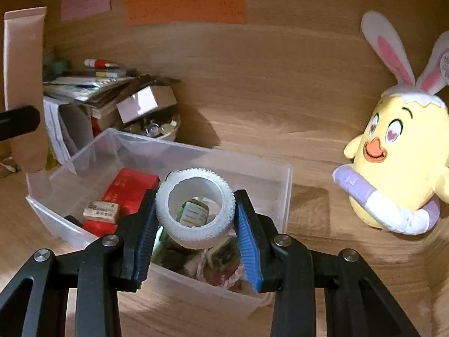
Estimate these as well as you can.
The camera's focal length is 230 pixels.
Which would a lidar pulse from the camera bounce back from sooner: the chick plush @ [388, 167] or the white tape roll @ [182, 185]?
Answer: The white tape roll
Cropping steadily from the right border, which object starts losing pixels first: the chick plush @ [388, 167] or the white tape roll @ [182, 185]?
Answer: The chick plush
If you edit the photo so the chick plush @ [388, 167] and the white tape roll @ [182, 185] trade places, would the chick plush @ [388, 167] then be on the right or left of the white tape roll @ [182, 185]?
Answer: Left
